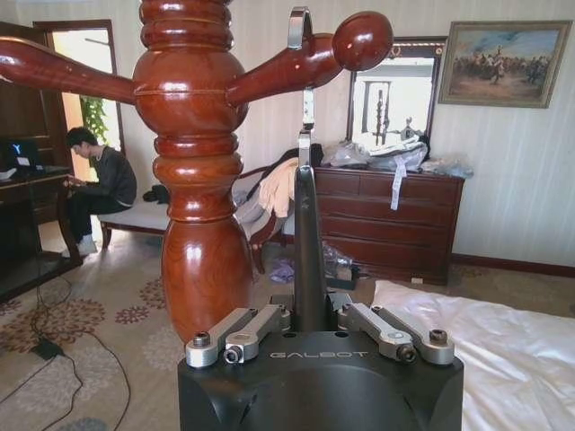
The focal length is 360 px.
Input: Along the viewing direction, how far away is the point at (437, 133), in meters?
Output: Maybe 3.03 meters.
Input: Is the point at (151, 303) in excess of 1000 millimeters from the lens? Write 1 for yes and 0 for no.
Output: 1
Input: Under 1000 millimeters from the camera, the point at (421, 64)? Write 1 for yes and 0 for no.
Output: 0
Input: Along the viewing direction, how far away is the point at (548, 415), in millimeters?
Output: Estimated at 895 millimeters.
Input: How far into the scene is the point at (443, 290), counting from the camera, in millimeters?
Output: Close to 2789 millimeters.
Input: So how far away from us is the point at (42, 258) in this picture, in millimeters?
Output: The camera is 2961 millimeters from the point at (42, 258).
